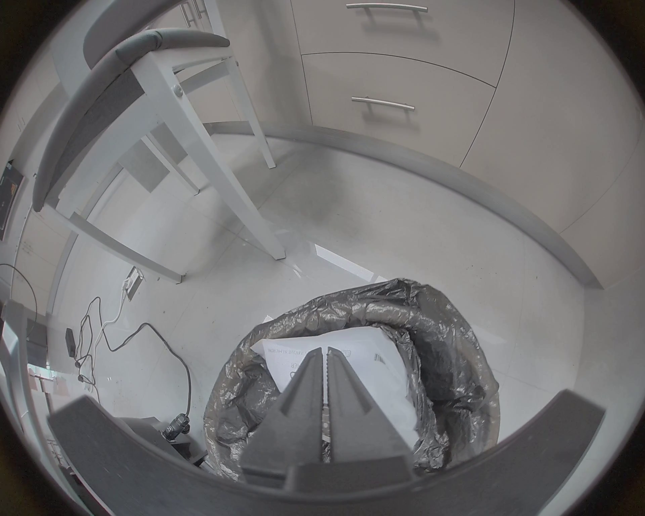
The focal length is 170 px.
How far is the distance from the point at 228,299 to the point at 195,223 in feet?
1.084

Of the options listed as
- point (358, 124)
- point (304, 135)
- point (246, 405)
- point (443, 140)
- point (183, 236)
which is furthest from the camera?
point (304, 135)

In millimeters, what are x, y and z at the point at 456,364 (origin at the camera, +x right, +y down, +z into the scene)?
(92, 73, 89)

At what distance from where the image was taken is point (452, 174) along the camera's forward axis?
1.358 feet

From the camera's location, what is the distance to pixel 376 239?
16.39 inches

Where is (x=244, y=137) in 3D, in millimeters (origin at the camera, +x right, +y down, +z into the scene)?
(-394, -615, 733)

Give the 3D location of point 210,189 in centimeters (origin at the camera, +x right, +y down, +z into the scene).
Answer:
(-43.7, -26.7, 58.4)

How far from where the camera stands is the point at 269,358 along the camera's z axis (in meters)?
0.096

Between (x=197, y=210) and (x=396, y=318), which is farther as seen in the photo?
(x=197, y=210)

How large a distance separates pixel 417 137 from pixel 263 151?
18.40 inches

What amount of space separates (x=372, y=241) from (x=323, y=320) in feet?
1.095

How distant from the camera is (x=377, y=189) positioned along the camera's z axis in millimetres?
481

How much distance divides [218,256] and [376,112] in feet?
1.883

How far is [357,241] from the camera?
1.377 ft

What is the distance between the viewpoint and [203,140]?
146mm

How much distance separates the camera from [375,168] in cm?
52.2

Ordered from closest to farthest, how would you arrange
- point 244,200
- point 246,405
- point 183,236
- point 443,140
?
point 246,405 → point 244,200 → point 443,140 → point 183,236

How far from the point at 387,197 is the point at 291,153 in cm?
40.6

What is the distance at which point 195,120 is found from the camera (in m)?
0.130

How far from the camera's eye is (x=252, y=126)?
42.4 cm

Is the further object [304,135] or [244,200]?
[304,135]

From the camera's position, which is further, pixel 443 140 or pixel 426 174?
pixel 426 174

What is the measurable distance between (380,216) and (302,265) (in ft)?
0.793
